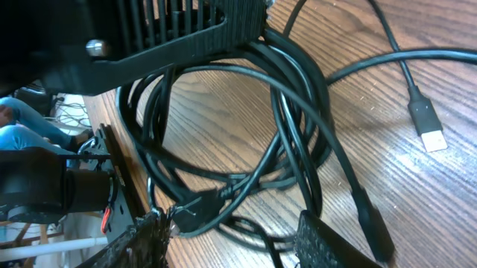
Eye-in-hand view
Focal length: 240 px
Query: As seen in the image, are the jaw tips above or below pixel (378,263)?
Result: above
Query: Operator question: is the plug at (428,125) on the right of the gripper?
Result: yes
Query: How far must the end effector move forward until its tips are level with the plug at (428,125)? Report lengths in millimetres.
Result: 93 millimeters
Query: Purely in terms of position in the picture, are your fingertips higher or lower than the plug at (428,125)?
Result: lower
